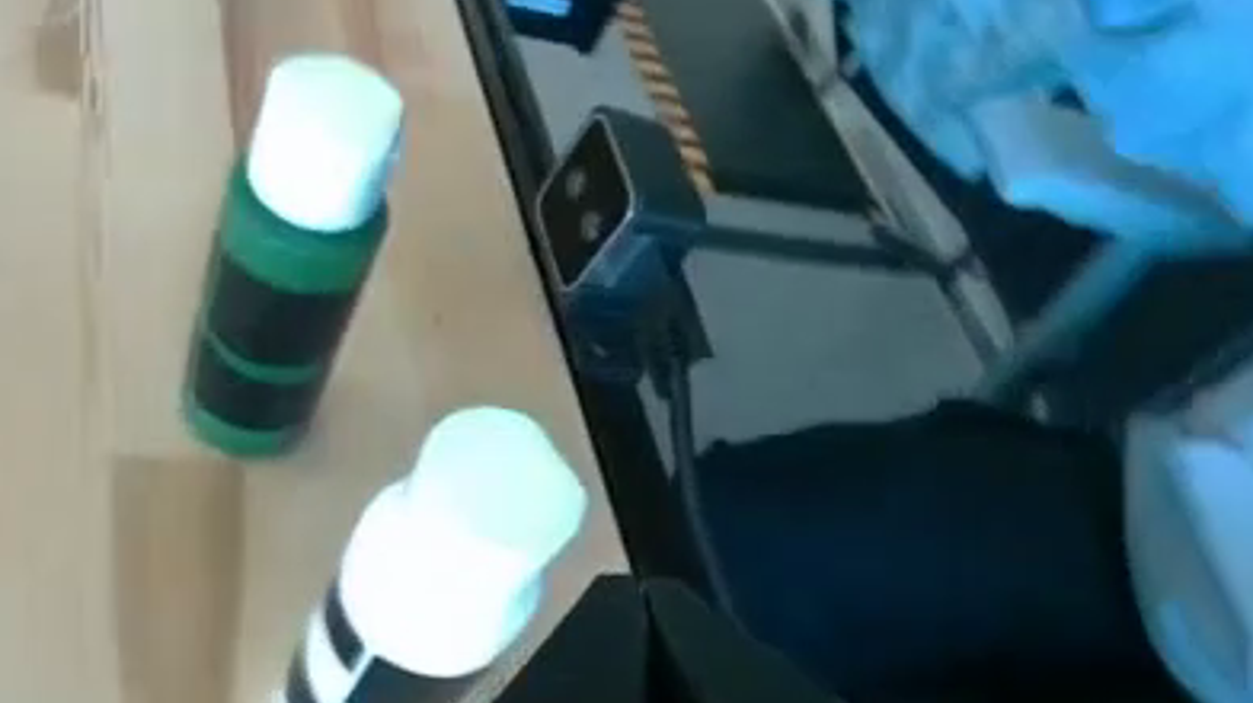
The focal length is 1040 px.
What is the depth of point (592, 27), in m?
0.746
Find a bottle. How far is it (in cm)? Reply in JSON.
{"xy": [458, 538], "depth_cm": 15.6}
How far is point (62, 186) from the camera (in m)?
0.286
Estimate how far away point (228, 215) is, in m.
0.210
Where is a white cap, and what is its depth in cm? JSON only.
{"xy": [324, 142], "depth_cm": 18.9}
